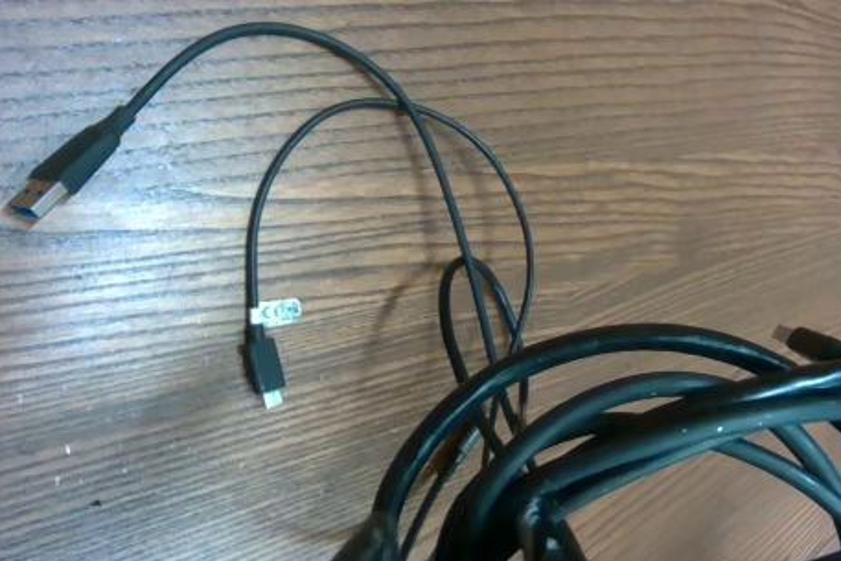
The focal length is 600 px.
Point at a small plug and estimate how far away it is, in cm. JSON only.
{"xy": [59, 175], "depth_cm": 19.4}
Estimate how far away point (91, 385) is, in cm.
20.6
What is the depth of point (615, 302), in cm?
37.3
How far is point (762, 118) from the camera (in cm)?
46.9
